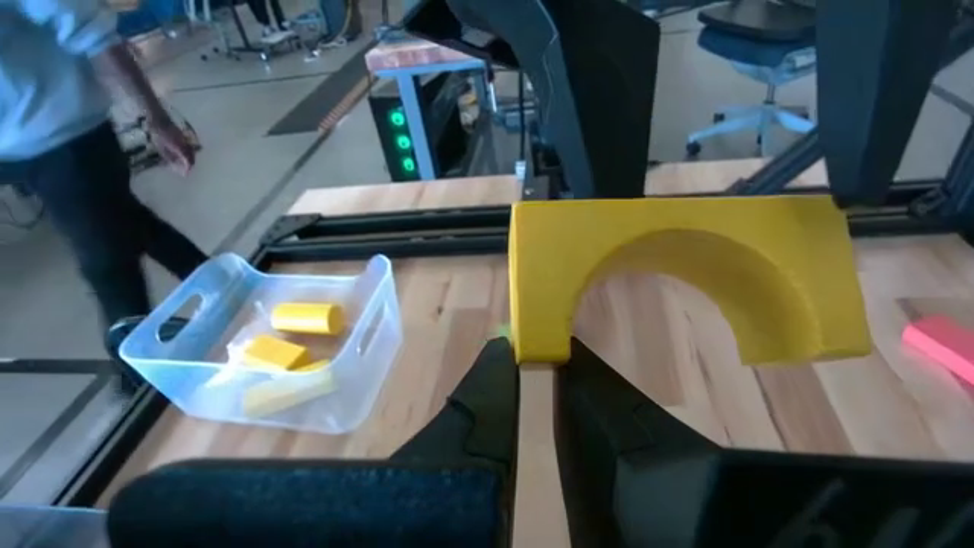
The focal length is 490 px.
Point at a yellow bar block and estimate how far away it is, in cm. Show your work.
Pixel: (315, 318)
Edges: (271, 318), (344, 318)
Size in the image = 344 - 271 = 73 px
Actual size ≈ 7.2 cm
Depth = focal length * actual size / size in the image = 490 * 7.2 / 73 = 48.3 cm
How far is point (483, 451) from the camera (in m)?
0.061
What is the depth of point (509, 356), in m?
0.094
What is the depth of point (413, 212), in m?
0.601
